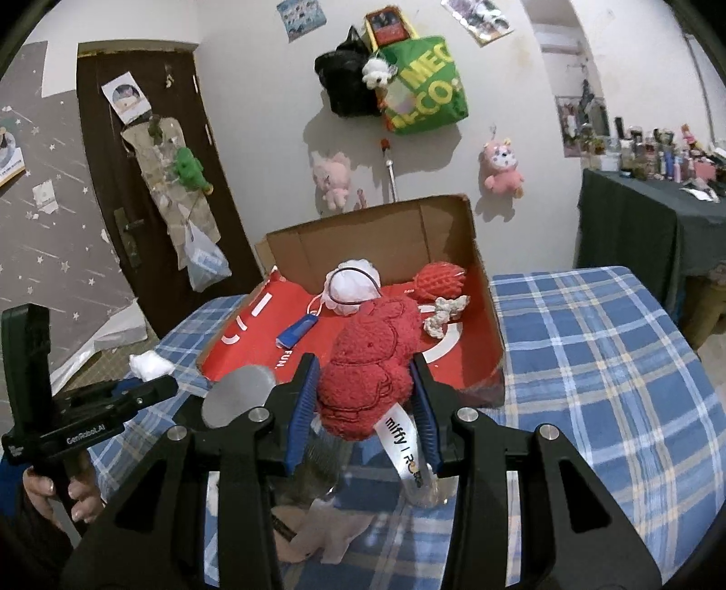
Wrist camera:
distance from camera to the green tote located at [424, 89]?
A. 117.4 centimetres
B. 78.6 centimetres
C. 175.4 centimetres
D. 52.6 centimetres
B.
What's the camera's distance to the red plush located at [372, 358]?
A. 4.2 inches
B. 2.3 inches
A.
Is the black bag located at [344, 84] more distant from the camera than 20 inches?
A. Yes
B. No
A.
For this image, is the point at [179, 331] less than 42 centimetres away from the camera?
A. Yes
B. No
B.
